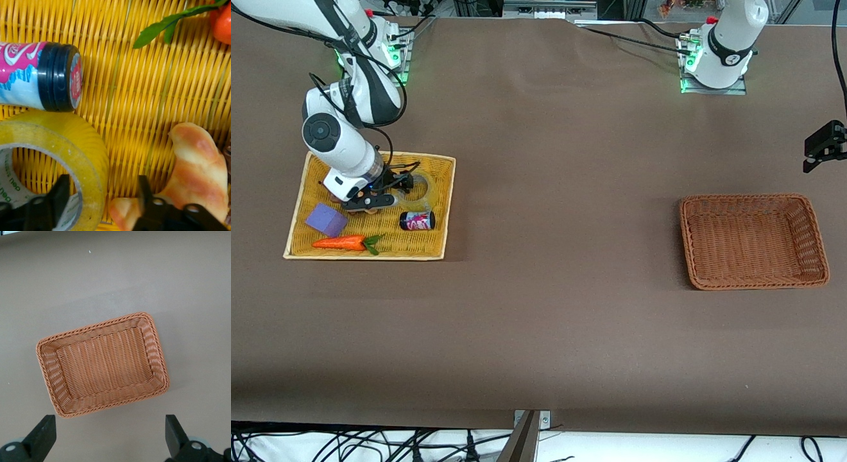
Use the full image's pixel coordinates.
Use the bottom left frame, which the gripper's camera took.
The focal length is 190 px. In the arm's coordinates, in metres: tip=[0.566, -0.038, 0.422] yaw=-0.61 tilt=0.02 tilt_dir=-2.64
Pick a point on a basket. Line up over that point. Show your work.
Basket: pixel (153, 351)
Where the gripper would land: (121, 353)
Offset right in the picture ≈ 0.095 m
Offset up in the picture ≈ 0.011 m
Picture right, in the arm's axes = (cos(yaw), sin(yaw)) = (cos(-0.61), sin(-0.61)) = (0.820, -0.573)
Picture up, in the arm's axes = (-sin(yaw), cos(yaw)) = (0.573, 0.820)
Move = offset right * picture right + offset up * picture up = 0.095 * (0.820, -0.573) + 0.011 * (0.573, 0.820) = (0.084, -0.045) m
Goal = tip + move = (0.566, -0.038) + (0.084, -0.045) = (0.650, -0.083) m
Length of the move = sqrt(0.084^2 + (-0.045)^2) = 0.095 m
Lined up already (within 0.02 m)? 0.095 >= 0.02, so no
